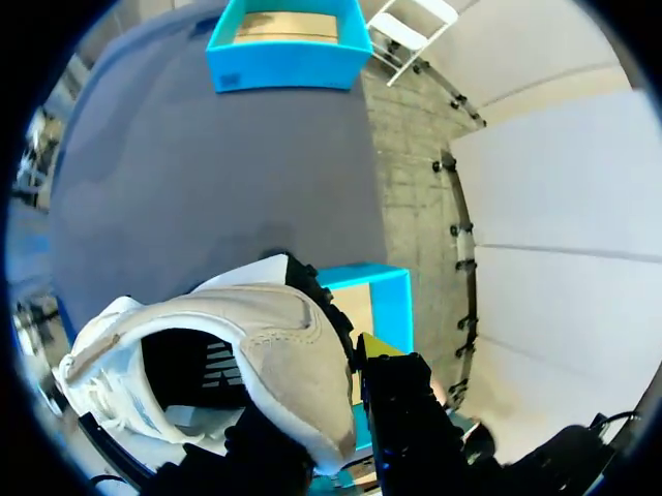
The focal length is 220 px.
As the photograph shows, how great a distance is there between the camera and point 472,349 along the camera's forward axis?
1649 mm

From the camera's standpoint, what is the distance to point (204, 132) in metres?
0.315

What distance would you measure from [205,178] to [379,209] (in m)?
0.357

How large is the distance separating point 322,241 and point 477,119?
2237mm

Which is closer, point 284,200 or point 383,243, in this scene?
point 284,200

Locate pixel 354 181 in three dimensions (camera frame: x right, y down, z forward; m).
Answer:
(0.018, -0.149, 0.427)

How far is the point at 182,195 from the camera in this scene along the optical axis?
12.41 inches

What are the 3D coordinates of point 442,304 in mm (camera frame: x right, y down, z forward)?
(752, 389, 1546)

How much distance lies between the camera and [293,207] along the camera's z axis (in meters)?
0.391

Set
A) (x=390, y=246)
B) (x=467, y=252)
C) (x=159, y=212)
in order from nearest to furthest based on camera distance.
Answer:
(x=159, y=212)
(x=390, y=246)
(x=467, y=252)

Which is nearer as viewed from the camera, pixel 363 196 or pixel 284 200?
pixel 284 200

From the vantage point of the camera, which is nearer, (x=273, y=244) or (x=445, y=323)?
(x=273, y=244)

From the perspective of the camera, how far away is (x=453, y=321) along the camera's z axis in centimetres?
161.2

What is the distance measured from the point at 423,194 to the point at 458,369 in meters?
1.687

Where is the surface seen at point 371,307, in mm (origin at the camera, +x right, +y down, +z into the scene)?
(55, 111, 444)

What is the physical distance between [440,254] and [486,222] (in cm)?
43.1

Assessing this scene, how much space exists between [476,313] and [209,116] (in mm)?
2060

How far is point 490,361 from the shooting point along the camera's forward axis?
56.09 inches

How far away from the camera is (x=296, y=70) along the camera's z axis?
12.10 inches

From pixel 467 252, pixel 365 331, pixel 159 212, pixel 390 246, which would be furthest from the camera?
pixel 467 252

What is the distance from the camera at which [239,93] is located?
327 millimetres

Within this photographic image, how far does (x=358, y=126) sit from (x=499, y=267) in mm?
1433

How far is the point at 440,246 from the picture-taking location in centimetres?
149.7
